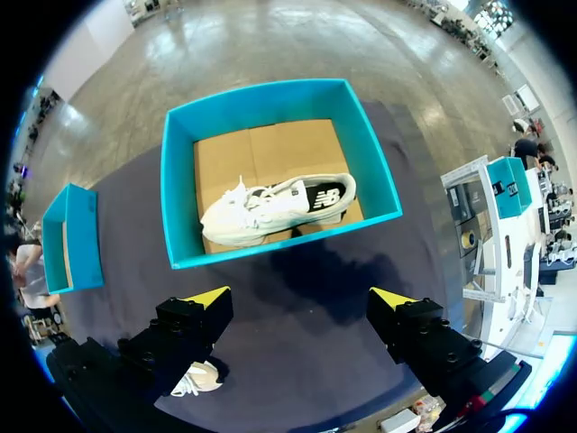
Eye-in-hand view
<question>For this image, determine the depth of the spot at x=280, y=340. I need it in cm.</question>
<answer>35.9</answer>
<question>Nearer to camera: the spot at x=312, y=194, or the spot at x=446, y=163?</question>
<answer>spot at x=312, y=194</answer>
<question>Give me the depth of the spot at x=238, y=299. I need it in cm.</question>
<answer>36.2</answer>
